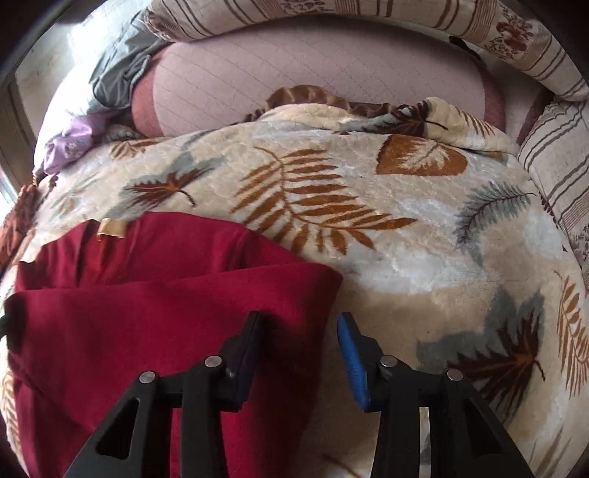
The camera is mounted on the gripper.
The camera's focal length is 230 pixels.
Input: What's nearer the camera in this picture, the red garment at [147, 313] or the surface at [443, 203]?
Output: red garment at [147, 313]
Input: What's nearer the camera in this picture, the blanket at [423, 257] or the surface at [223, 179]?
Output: blanket at [423, 257]
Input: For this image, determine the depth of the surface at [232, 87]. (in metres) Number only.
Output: 0.280
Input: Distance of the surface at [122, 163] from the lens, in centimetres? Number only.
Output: 28.0
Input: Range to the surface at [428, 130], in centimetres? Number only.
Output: 24.4
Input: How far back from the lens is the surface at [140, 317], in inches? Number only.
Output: 4.8
